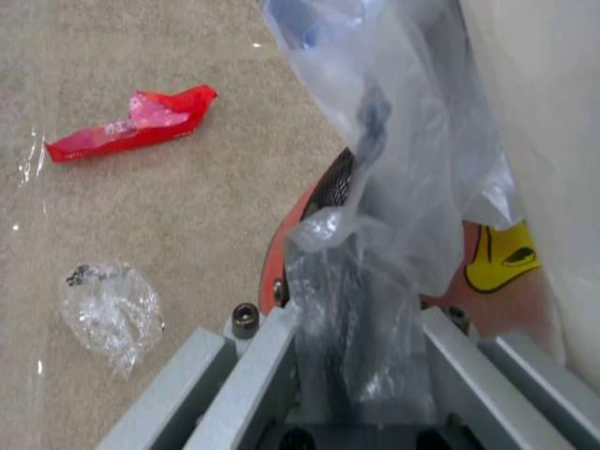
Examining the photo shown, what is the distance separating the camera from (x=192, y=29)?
567mm

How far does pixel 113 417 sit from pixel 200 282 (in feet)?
0.498

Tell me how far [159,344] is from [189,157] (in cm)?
21.5

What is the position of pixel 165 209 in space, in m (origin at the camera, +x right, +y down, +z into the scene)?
(-0.197, -0.018, 0.446)

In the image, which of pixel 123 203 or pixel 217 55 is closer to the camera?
pixel 123 203

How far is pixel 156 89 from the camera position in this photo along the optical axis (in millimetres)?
506

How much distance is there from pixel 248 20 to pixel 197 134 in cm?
23.4

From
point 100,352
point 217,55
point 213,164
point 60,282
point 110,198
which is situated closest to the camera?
point 100,352

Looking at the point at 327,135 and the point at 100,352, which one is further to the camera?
the point at 327,135

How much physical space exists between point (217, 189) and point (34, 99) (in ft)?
0.925

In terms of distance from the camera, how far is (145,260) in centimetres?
41.6

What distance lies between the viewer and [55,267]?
38.6cm

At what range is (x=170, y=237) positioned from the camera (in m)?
0.435

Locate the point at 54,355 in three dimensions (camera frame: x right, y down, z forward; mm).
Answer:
(-288, 115, 356)

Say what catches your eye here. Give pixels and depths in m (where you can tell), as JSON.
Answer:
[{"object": "red wrapper", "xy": [130, 127], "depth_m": 0.451}, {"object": "clear plastic wad", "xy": [110, 313]}]

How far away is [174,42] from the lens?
54.6cm

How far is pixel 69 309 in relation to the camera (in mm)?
334

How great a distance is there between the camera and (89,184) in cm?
42.9
